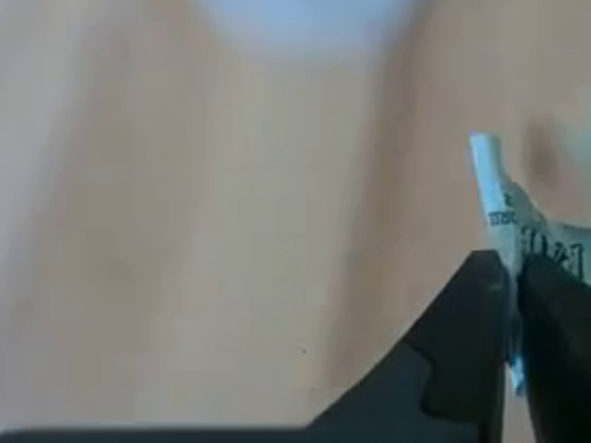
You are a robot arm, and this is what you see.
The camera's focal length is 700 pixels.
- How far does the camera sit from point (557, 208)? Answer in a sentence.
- In this image, the depth of point (557, 208) is roughly 6.3 in.
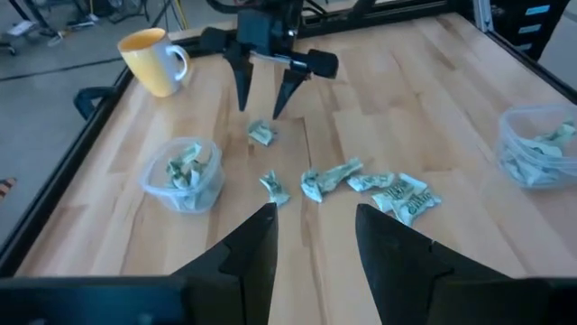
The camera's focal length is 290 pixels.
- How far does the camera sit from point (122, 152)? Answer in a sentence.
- In this image, the depth of point (122, 152) is roughly 18.2 in.
